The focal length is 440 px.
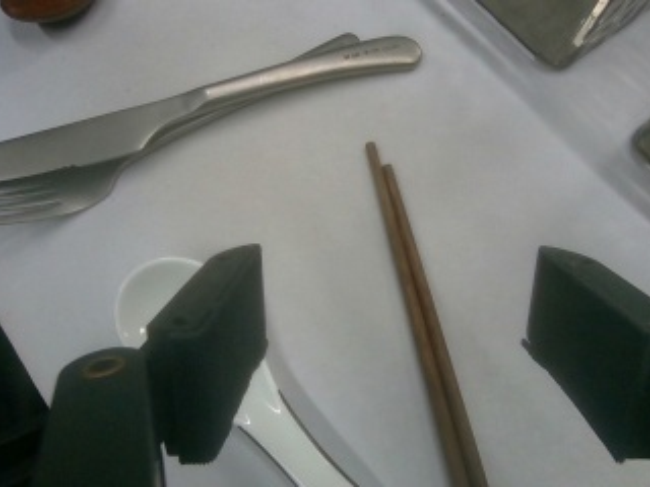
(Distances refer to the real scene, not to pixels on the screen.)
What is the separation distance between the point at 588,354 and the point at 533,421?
104 millimetres

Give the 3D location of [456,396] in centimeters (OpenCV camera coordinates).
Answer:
(5.0, 5.8, 16.3)

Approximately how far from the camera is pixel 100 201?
0.199 meters

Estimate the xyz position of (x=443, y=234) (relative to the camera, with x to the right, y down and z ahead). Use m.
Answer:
(0.052, -0.004, 0.187)

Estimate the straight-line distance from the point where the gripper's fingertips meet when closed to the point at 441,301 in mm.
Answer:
75

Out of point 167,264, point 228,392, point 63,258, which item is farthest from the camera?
point 63,258

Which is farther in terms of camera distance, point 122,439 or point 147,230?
point 147,230

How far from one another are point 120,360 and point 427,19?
0.727 ft

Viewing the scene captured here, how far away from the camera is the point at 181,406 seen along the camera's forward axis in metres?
0.070

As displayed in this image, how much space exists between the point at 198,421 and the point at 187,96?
163 mm

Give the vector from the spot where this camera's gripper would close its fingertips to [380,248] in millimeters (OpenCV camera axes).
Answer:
(7, -6, 75)

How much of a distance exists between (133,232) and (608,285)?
0.584ft

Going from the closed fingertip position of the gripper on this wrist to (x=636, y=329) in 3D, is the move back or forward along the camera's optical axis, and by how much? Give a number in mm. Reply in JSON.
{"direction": "back", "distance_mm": 47}

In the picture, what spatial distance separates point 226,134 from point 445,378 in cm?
14.3

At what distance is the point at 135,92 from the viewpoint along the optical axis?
0.714 feet

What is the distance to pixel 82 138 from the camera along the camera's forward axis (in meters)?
0.190

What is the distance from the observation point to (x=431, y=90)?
0.691ft

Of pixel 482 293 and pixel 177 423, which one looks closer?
pixel 177 423

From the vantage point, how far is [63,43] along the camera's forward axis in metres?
0.228

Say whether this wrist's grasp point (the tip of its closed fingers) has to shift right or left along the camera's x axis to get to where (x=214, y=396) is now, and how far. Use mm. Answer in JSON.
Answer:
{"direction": "left", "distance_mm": 35}

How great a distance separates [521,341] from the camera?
17.2cm

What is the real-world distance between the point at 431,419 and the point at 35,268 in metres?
0.172

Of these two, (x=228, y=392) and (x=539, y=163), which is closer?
(x=228, y=392)

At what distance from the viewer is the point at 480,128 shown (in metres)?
0.203

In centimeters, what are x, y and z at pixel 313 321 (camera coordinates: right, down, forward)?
(-0.4, 3.2, 17.8)

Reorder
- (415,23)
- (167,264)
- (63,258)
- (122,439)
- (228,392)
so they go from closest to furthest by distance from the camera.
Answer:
(122,439), (228,392), (167,264), (63,258), (415,23)

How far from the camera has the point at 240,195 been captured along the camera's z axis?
197mm
